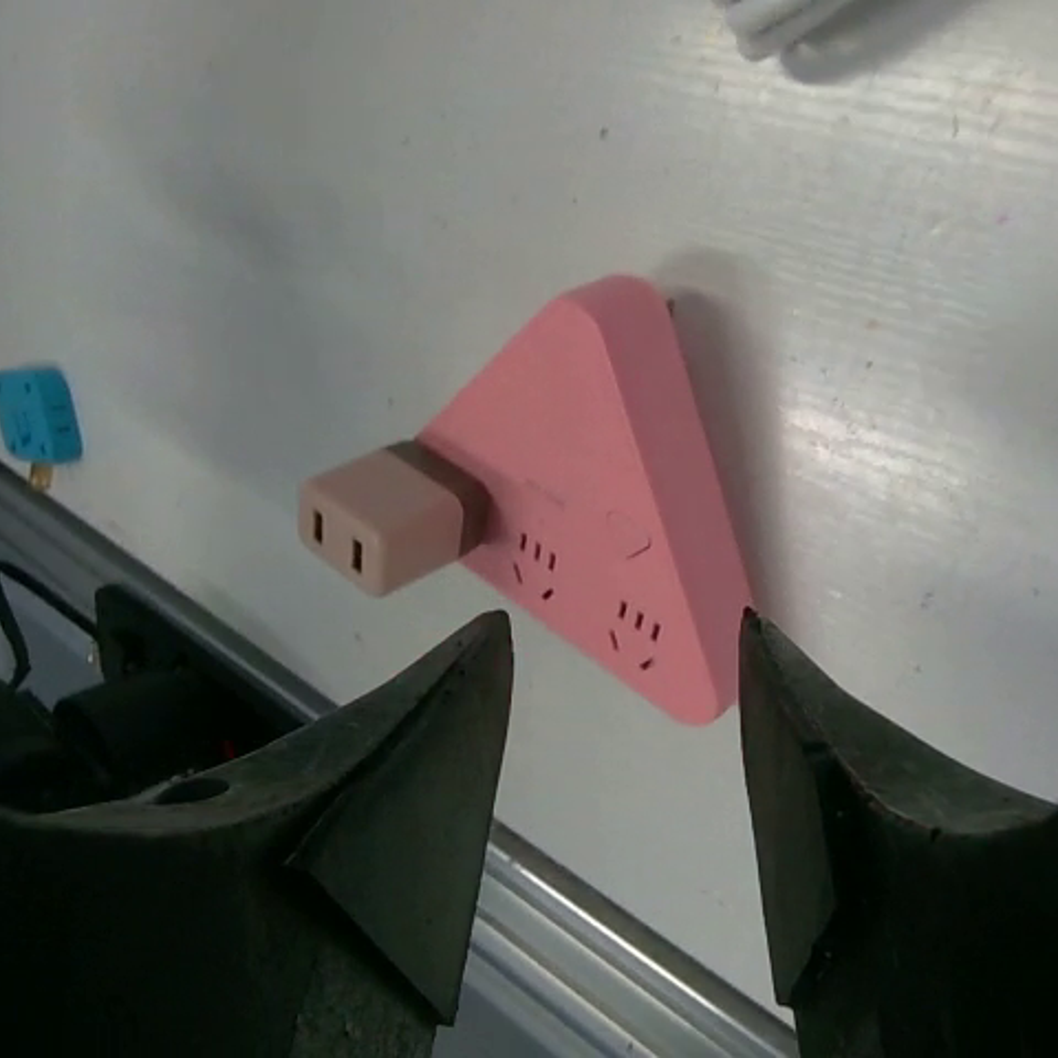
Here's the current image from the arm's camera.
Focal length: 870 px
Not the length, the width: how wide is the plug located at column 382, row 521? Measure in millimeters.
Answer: 53 mm
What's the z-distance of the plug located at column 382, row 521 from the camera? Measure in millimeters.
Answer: 255 mm
